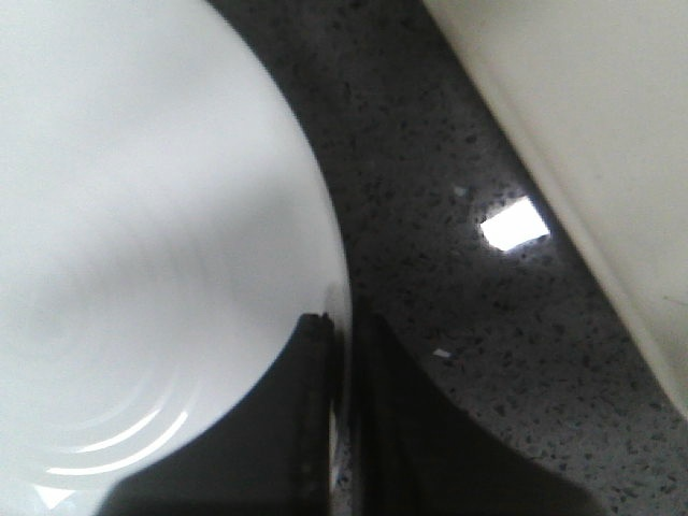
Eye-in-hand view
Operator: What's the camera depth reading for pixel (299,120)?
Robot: roughly 5.0 inches
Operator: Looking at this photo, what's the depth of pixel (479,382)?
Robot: roughly 5.1 inches
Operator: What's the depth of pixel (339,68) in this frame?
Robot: roughly 4.8 inches
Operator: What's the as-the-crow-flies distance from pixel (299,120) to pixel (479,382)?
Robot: roughly 3.0 inches
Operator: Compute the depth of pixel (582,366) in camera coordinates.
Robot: roughly 4.9 inches
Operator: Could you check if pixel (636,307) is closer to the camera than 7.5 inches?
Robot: yes
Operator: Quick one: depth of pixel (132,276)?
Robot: roughly 5.3 inches
